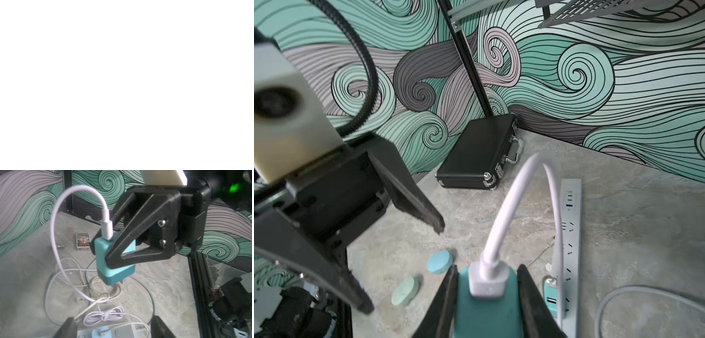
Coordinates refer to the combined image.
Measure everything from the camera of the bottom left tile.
Question: Estimate depth: the block at <116, 271>. Answer in a sentence.
Answer: The distance from the camera to the block at <116, 271> is 12.7 cm.

Question: To aim at the block at <116, 271>, where should the TCP go, across and up or down? Answer in a sentence.
Answer: Before approaching the block at <116, 271>, the arm must first move 0.4 cm to the right and 1.0 cm up.

